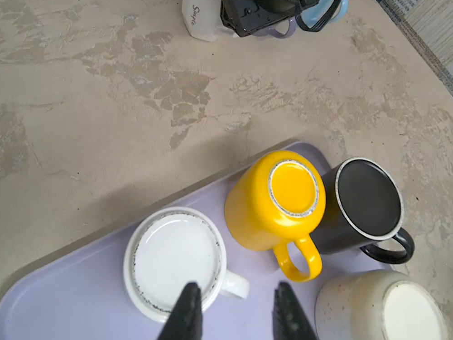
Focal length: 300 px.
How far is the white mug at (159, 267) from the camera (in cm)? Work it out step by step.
Physical size ≈ 7.9 cm
Opposite edges: (124, 279), (224, 247)
Size in the image = √((224 − 124)² + (279 − 247)²) = 105 px
Depth = focal length × physical size ÷ size in the image = 300 × 7.9 ÷ 105 = 22.6 cm
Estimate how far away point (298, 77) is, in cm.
48.8
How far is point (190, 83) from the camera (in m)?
0.421
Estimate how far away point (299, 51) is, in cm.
51.5
